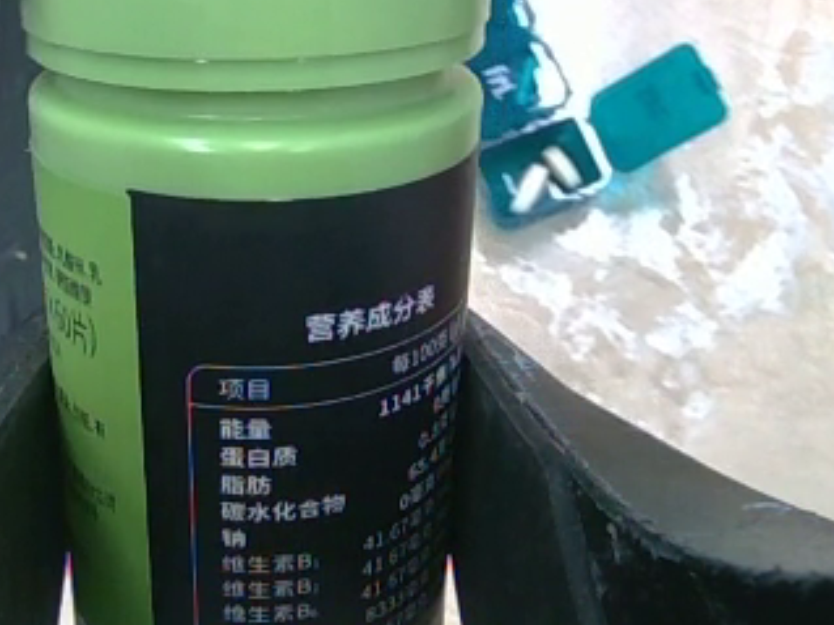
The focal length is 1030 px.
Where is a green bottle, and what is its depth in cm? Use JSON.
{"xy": [254, 32], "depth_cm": 8.9}
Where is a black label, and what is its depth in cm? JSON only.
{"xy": [299, 320], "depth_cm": 9.8}
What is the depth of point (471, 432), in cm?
11.9
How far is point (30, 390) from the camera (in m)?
0.111
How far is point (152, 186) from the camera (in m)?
0.094
